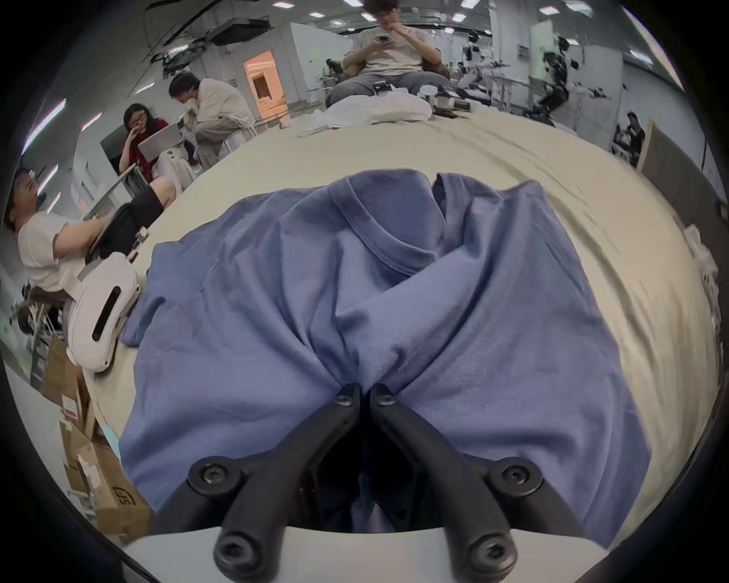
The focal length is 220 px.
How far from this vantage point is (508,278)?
0.13 metres

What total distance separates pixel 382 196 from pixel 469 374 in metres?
0.14

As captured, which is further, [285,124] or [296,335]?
[285,124]

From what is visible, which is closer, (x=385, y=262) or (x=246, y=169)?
(x=385, y=262)

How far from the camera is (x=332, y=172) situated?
26.6 centimetres

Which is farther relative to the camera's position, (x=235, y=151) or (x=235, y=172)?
(x=235, y=151)

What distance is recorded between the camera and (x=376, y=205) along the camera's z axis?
156mm

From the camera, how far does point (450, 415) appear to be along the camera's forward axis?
0.09 metres

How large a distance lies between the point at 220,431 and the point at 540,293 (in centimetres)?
23.8

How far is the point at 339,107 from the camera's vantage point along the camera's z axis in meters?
0.46

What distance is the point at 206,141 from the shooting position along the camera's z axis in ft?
3.48

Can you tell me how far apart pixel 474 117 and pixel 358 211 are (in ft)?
2.08

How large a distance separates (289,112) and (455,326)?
6.58m

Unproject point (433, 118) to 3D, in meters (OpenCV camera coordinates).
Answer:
(0.176, -0.444, 0.414)

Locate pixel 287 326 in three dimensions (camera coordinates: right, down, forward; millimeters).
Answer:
(-49, 22, 131)

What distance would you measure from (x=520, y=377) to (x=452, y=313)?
0.193 feet

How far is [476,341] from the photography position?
11.2 cm

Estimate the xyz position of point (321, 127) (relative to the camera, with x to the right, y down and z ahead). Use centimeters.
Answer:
(-10.8, -41.0, 42.7)

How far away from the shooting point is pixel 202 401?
103 mm

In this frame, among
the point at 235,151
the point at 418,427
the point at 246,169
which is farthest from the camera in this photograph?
the point at 235,151

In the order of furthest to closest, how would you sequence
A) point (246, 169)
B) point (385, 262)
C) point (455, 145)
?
point (246, 169) → point (455, 145) → point (385, 262)

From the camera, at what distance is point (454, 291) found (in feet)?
0.40

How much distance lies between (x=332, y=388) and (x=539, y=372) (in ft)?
0.41
